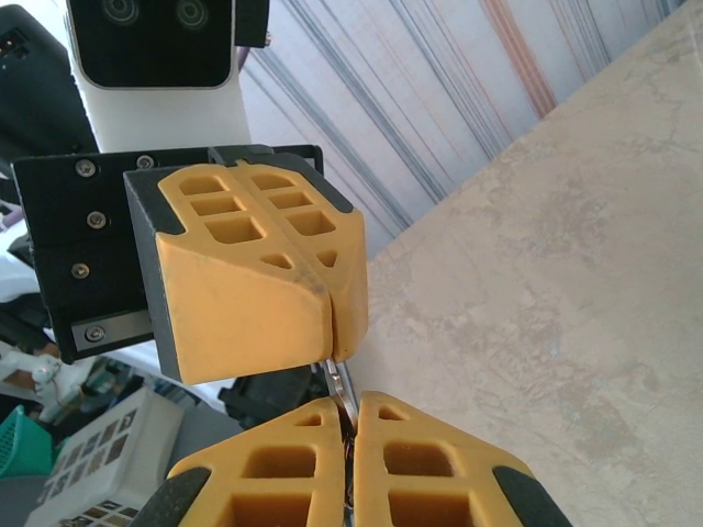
> What distance separates the key at pixel (338,387) from the camera? In inches, please. Say it as you would aloud.
Three inches.
> Which of these is closer to the viewer: the point at (224,359) or the point at (475,291)?
The point at (224,359).
> How far away does the point at (191,494) sit from the point where this was shot? In inches, please. Say it as you would aloud.
Two inches.
